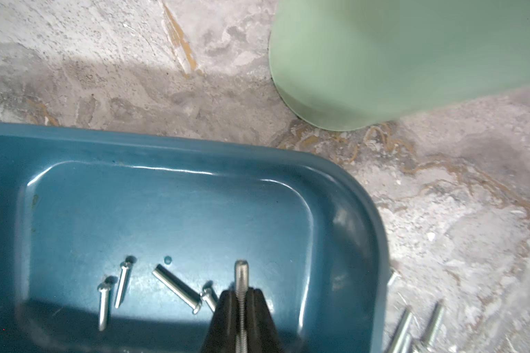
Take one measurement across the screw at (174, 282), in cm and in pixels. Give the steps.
Physical span ≈ 4.4 cm
Edges: (157, 265), (200, 308)
Span in the image = √((200 − 157)² + (308 − 265)²) = 61 px
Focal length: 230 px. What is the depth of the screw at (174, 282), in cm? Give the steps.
Distance from the camera = focal length × physical span / span in the image = 230 × 4.4 / 61 = 16.6 cm
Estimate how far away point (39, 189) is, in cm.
16.8
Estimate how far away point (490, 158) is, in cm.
17.4
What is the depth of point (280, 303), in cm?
17.7
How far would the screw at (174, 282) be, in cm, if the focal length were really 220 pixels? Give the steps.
Distance from the camera = focal length × physical span / span in the image = 220 × 4.4 / 61 = 15.9 cm
